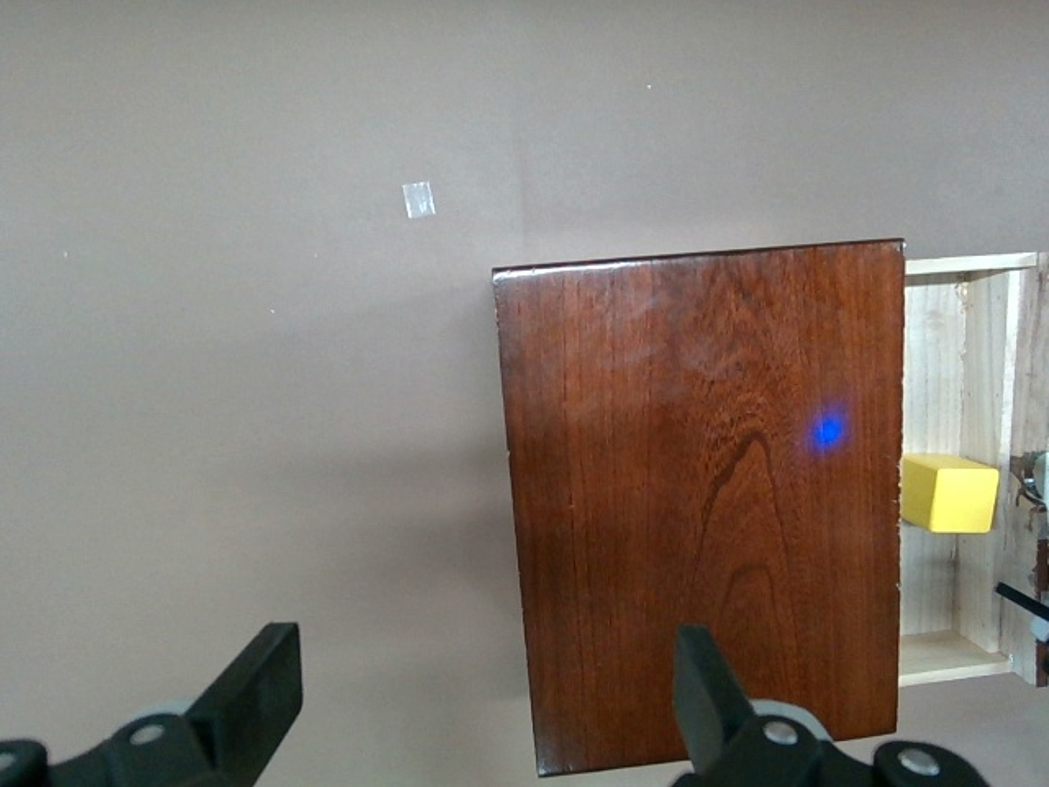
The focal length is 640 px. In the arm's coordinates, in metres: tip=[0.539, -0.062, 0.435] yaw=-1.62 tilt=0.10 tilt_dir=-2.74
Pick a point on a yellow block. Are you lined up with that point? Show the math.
Yellow block: at (948, 492)
Spot straight below the gripper: (497, 382)
Gap right in the image ≈ 0.326 m
Gap up in the image ≈ -0.063 m
Image right, in the arm's axes = (cos(yaw), sin(yaw)) = (cos(-1.62), sin(-1.62)) = (-0.049, -0.999)
Image up, in the arm's axes = (-sin(yaw), cos(yaw)) = (0.999, -0.049)
Move = gap right × image right + gap up × image up = 0.326 × (-0.049, -0.999) + (-0.063) × (0.999, -0.049) = (-0.079, -0.323) m
New position = tip + move = (0.539, -0.062) + (-0.079, -0.323) = (0.460, -0.385) m
Length of the move = √((-0.079)² + (-0.323)²) = 0.333 m
Lined up (within 0.02 m)? 0.333 ≥ 0.02, so no
